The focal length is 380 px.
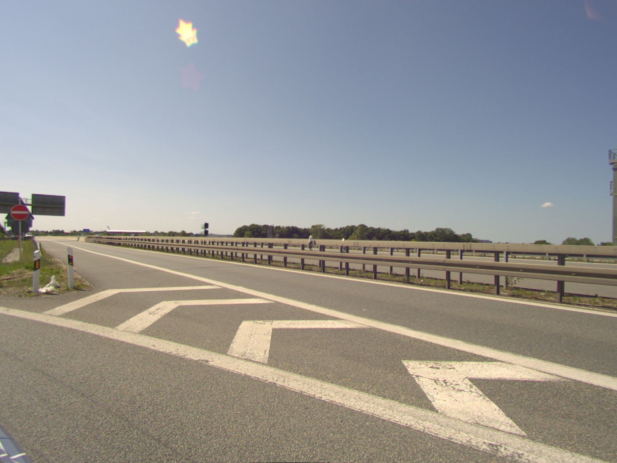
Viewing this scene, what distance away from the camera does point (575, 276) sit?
26.0ft

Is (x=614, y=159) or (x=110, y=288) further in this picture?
(x=614, y=159)

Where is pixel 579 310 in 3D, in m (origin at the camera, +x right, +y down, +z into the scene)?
(4.81, 1.37, 7.06)

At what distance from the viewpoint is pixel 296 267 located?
16.9 metres

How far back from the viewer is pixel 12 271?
15650 millimetres

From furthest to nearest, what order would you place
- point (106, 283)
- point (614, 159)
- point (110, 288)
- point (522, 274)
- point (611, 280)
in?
point (614, 159) → point (106, 283) → point (110, 288) → point (522, 274) → point (611, 280)

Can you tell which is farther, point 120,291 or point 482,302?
point 120,291

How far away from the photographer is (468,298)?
8.27 m

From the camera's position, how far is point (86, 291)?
9421 mm

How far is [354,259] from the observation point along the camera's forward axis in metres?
12.9

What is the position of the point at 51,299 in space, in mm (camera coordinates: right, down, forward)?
(-5773, 1492, 8415)

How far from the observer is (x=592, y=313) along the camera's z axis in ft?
22.1

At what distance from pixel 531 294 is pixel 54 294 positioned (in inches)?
458

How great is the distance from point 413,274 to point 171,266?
9804 mm

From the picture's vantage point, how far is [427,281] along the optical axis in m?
12.0

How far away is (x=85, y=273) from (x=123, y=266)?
11.1 feet

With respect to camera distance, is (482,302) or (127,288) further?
(127,288)

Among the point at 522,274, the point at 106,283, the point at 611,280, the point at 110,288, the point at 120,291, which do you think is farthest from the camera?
the point at 106,283

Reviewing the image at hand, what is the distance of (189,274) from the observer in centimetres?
1314

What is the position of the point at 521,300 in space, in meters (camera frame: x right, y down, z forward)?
(4.35, 1.37, 8.07)

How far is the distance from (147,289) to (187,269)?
5645mm

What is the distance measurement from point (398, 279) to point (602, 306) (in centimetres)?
555

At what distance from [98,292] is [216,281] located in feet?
10.2
